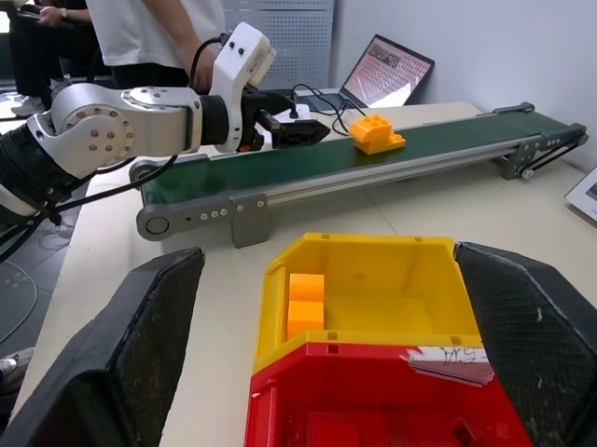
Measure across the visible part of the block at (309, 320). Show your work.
True size ≈ 2.9 cm
Opposite edges: (287, 320), (323, 320)
Size in pixels = 323 − 287 = 36 px
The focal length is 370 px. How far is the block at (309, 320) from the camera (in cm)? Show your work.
Distance = focal length × true size / size in pixels = 370 × 2.9 / 36 = 29.8 cm
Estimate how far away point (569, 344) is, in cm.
6.1
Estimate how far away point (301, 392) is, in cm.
25.3
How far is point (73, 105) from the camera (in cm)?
28.1
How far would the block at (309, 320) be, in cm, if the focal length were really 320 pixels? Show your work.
Distance = focal length × true size / size in pixels = 320 × 2.9 / 36 = 25.8 cm
